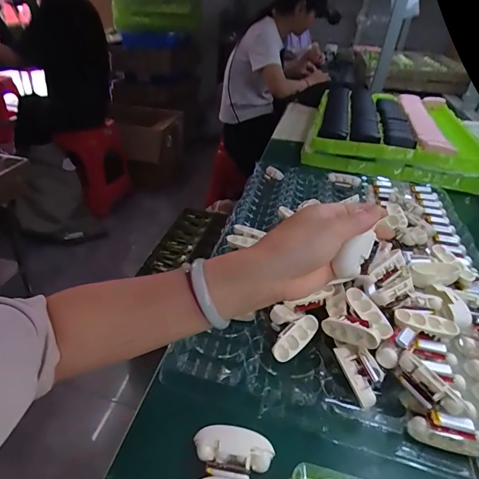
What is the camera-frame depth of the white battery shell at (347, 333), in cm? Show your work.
Edges: (322, 321), (378, 346)
Real size across the line of sight ~ 6.4 cm
Size in the image = sqrt((378 - 322)**2 + (346 - 321)**2) = 61 px
Focal length ~ 360 px
Depth = focal length * real size / size in the image = 360 * 6.4 / 61 = 37.8 cm
